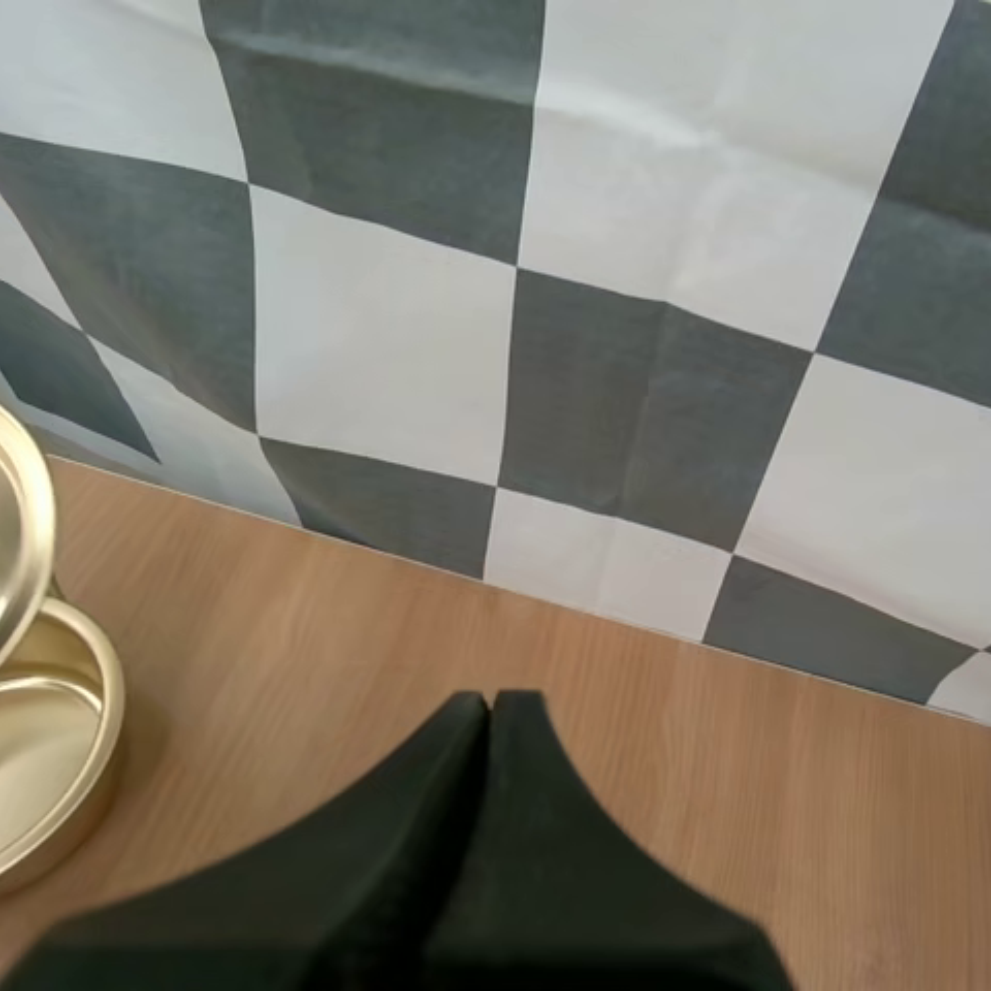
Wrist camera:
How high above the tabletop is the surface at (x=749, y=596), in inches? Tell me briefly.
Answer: Relative to the tabletop, the height of the surface at (x=749, y=596) is 2.0 inches.
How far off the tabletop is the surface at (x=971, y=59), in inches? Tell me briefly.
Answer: Measured up from the tabletop, the surface at (x=971, y=59) is at 14.7 inches.
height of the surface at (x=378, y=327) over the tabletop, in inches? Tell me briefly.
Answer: The surface at (x=378, y=327) is 6.8 inches above the tabletop.
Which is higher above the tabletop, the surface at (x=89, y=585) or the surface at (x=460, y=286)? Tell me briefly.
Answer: The one that's higher is the surface at (x=460, y=286).
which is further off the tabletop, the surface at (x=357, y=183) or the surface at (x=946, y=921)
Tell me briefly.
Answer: The one that's higher is the surface at (x=357, y=183).
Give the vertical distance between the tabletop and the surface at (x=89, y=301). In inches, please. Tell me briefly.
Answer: Relative to the tabletop, the height of the surface at (x=89, y=301) is 4.7 inches.
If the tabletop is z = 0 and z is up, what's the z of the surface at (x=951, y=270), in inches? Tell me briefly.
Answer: Measured up from the tabletop, the surface at (x=951, y=270) is at 11.6 inches.
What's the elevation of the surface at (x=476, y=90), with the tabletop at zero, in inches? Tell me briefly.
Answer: The surface at (x=476, y=90) is 12.3 inches above the tabletop.
